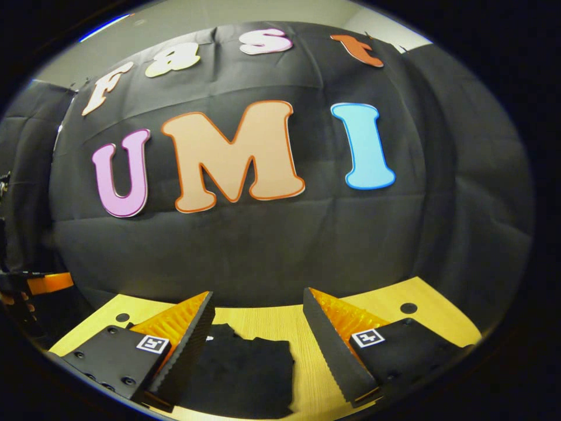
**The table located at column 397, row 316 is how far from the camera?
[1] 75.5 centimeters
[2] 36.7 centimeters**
2

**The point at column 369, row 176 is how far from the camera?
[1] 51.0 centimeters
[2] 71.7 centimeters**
1

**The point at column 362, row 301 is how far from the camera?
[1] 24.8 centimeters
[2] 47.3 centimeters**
2

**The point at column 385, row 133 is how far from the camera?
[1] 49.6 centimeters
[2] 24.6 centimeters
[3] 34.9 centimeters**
1

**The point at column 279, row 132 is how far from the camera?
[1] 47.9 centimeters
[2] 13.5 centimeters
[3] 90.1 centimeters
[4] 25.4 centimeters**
1

